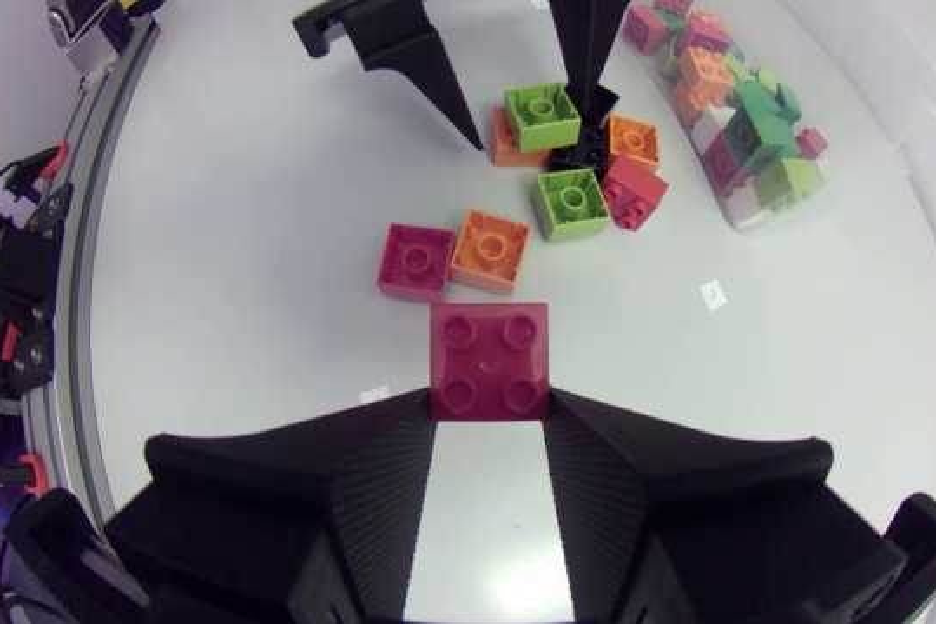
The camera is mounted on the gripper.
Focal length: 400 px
Judging by the image, how wide do you think the magenta brick at (x=490, y=358) is?
A: 0.11 meters B: 0.06 meters C: 0.21 meters D: 0.03 meters
D
